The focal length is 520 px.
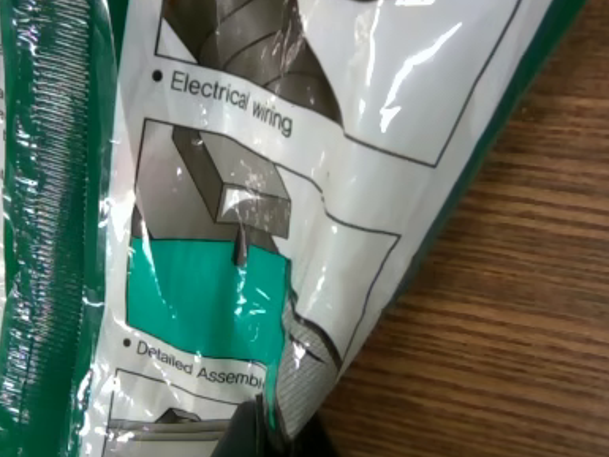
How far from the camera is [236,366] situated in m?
0.086

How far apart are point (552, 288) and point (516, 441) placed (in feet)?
0.096

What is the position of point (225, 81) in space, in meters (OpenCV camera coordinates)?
(-0.012, -0.021, 0.074)

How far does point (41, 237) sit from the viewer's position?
0.085 metres

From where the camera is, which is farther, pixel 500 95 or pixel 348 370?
pixel 348 370

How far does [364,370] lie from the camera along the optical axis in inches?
3.66

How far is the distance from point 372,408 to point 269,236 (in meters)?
0.040

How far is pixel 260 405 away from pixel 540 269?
0.051 metres

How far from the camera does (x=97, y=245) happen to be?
8.6 cm

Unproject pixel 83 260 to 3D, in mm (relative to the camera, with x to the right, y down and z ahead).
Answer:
(-38, 5, 87)

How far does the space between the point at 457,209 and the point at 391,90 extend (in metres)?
0.025

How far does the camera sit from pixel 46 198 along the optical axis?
0.083m

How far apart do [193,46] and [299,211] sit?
0.093 ft

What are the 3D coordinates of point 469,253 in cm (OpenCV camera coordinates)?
(2.6, 0.4, 8.3)

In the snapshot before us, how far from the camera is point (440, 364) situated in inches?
3.52

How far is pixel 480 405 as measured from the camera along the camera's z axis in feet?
0.295

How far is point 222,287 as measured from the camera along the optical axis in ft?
0.274

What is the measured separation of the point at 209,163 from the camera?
3.08 inches
